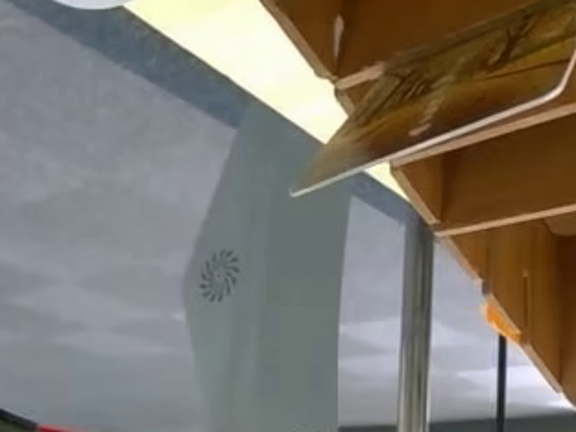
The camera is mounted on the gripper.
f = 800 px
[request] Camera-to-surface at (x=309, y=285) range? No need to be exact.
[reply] Roughly 1.5 meters.
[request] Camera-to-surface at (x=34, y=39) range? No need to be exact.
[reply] Roughly 2.0 meters.
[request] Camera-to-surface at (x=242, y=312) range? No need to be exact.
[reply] Roughly 1.4 meters.
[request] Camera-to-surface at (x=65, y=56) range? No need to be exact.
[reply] Roughly 2.1 meters.
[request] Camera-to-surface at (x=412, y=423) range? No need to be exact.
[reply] Roughly 1.7 meters.
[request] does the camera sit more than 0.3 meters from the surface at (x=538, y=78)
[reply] No.
